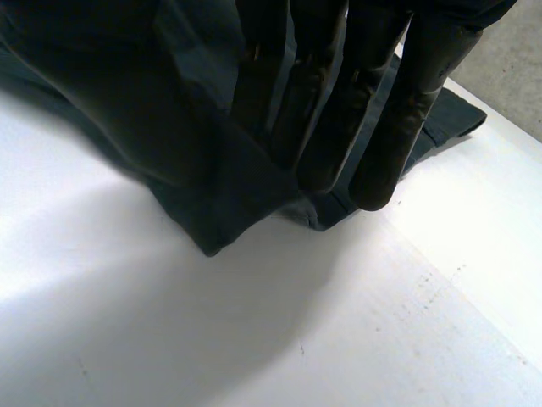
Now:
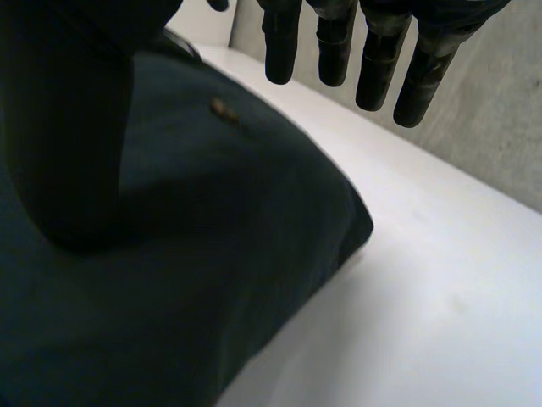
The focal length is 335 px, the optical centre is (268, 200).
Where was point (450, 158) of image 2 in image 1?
[458, 76]
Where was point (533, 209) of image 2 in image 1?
[519, 126]
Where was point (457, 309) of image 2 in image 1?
[462, 151]
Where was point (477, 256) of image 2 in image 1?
[476, 134]
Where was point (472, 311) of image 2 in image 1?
[471, 155]
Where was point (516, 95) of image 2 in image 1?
[531, 18]
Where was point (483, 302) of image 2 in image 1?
[479, 154]
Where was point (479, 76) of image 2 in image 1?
out of view
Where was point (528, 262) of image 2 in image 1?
[511, 148]
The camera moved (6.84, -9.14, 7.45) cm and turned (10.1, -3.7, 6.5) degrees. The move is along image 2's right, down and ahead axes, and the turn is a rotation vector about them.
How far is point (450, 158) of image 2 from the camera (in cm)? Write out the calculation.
In image 1: (458, 76)
Lens distortion: small
With the camera's turn undone = (458, 76) rotated by (-10.1, 3.7, -6.5) degrees = (464, 115)
Parallax in y = 115 − 158 = -43 px
Pixels from centre = 115 − 200 = -85 px
Depth = (focal length × move down − pixels from centre × move ahead) ÷ parallax = (335 × (-9.14) − (-85) × 7.45) ÷ (-43) = (-3061.9 − (-633.25)) ÷ (-43) = -2428.65 ÷ (-43) = 56.5 cm
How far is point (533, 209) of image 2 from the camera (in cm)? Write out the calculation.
In image 1: (519, 126)
Lens distortion: small
With the camera's turn undone = (519, 126) rotated by (-10.1, 3.7, -6.5) degrees = (539, 154)
Parallax in y = 154 − 209 = -55 px
Pixels from centre = 154 − 200 = -46 px
Depth = (focal length × move down − pixels from centre × move ahead) ÷ parallax = (335 × (-9.14) − (-46) × 7.45) ÷ (-55) = (-3061.9 − (-342.7)) ÷ (-55) = -2719.2 ÷ (-55) = 49.4 cm
